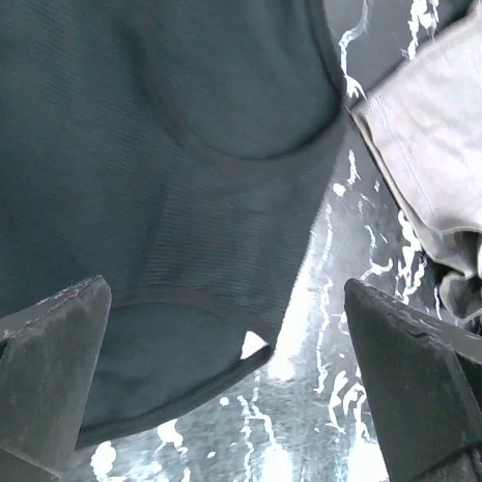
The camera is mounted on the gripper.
1. Would the gripper still be short of the black cloth seen at 136,135 after advancing 10 centimeters in the direction it points?
[1] Yes
[2] No
2
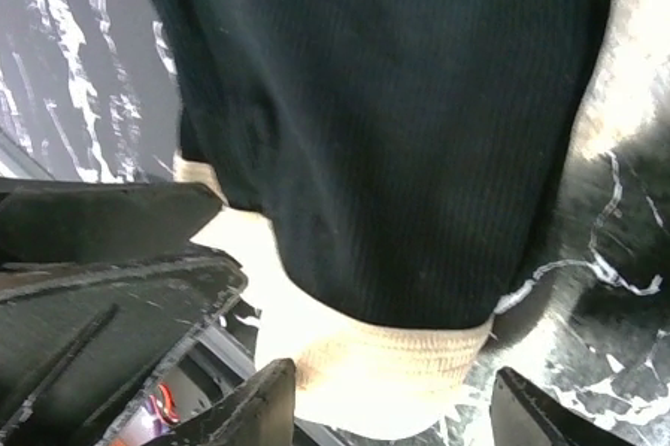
2. Would the gripper still be short of the black cloth seen at 381,90 after advancing 2 centimeters in the direction it points?
[1] No
[2] Yes
2
